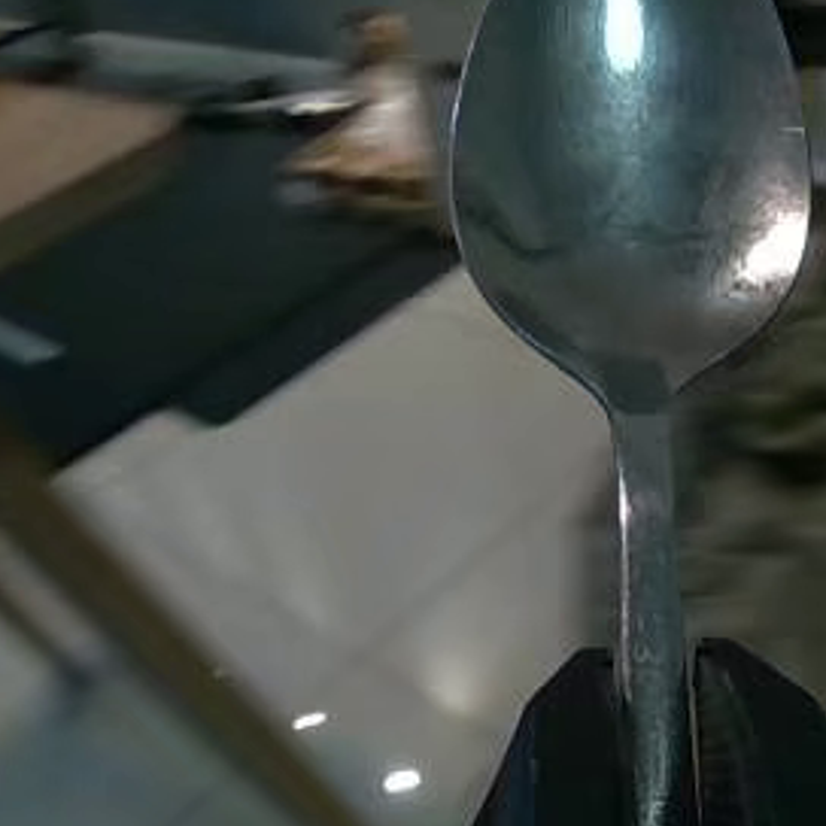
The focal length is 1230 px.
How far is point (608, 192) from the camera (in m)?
0.131
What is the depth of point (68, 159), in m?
0.511
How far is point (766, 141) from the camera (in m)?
0.134
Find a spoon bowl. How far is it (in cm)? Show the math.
Location: (633, 116)
Edges: (450, 135), (806, 135)
Span in pixels = 806 − 450 = 356 px
Physical span ≈ 4.0 cm
Distance from the camera = focal length × physical span / span in pixels = 1230 × 4.0 / 356 = 13.8 cm
